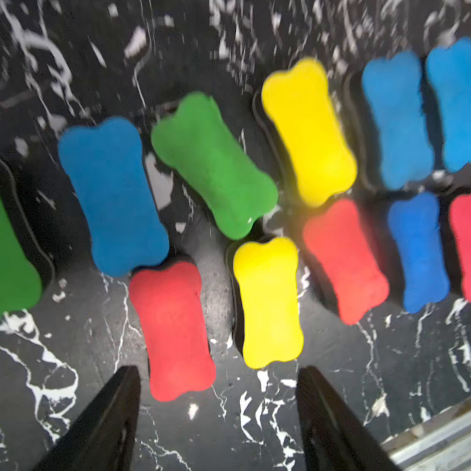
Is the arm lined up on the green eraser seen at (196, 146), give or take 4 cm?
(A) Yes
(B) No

B

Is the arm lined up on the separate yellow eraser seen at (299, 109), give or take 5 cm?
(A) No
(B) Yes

A

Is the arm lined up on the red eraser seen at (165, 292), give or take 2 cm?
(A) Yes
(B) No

B

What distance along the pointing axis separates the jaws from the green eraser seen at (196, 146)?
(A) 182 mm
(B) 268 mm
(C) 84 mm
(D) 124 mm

C

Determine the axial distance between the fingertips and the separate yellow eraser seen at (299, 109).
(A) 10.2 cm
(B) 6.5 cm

A

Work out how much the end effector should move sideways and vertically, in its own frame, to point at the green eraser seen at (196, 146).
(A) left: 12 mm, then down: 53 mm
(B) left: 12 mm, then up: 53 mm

B

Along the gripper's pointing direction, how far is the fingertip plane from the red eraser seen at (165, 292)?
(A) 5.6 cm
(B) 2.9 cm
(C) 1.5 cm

A

